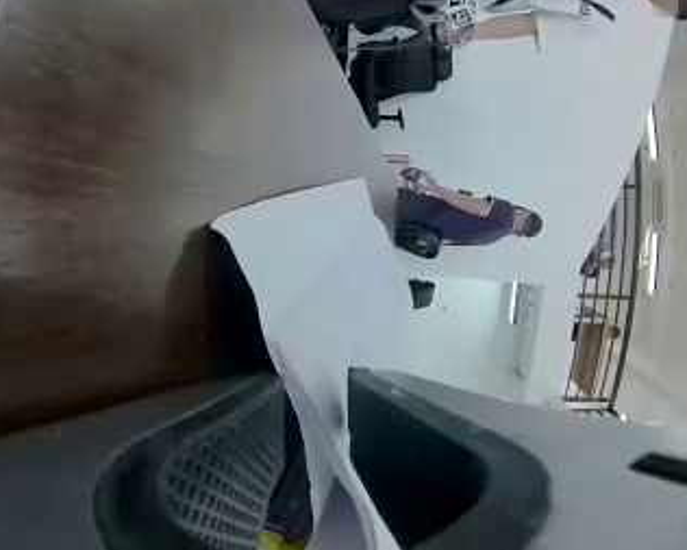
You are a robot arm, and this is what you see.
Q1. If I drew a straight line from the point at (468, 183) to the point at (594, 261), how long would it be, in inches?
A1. 116.3 in

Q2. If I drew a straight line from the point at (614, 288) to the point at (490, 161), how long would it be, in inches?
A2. 125.5 in

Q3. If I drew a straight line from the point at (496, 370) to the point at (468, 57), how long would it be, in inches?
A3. 192.2 in

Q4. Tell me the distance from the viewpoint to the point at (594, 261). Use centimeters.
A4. 408.6 cm

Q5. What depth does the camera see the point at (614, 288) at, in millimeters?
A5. 4014 mm

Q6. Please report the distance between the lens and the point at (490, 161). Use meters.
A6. 2.514 m

